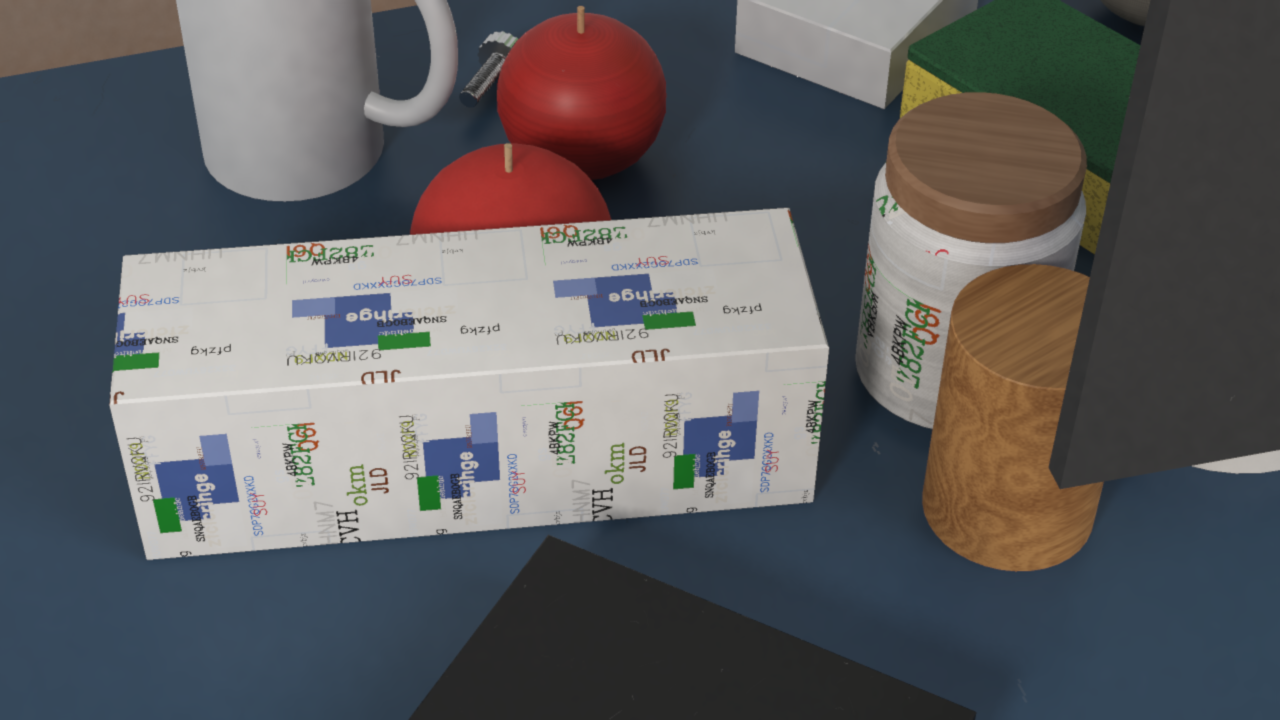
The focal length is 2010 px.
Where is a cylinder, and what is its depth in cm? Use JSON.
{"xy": [1007, 422], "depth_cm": 58.4}
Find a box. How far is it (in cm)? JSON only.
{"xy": [466, 381], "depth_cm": 58.9}
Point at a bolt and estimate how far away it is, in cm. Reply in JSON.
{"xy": [489, 67], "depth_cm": 79.6}
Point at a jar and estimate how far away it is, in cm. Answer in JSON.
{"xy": [958, 228], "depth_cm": 60.8}
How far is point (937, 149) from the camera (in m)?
0.621
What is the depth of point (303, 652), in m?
0.600
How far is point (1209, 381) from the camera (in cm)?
51.2
